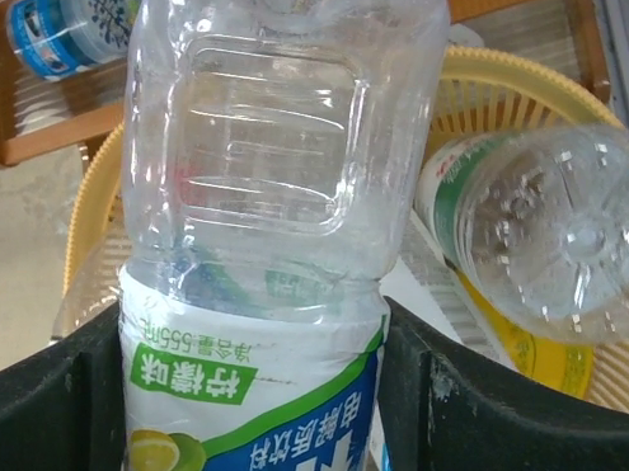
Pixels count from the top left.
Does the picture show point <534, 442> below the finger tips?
yes
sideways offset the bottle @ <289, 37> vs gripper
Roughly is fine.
right: 7 millimetres
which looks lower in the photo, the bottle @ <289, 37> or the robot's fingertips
the robot's fingertips
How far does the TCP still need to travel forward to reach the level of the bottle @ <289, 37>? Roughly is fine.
~24 millimetres
